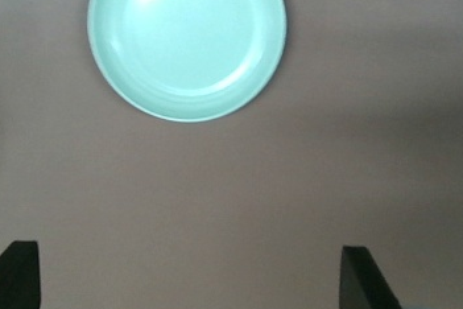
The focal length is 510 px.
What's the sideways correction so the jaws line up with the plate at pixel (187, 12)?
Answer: left: 2.7 centimeters
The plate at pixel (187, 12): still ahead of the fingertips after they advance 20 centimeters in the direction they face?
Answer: yes
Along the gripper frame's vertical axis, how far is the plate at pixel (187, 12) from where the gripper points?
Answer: up: 10.0 centimeters
